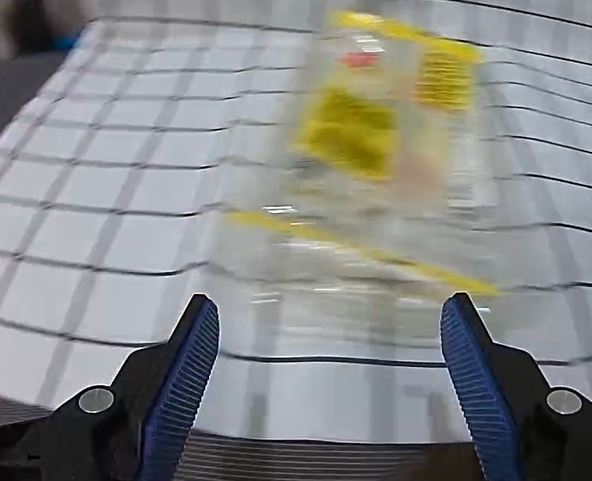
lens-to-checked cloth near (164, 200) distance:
26.6cm
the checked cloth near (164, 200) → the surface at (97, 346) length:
9.6cm
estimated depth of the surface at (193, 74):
36.2cm
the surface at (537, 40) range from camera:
38.7cm
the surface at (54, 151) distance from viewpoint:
29.4cm
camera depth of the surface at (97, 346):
20.4cm
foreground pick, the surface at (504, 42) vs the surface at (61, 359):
the surface at (61, 359)
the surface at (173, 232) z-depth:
24.9cm
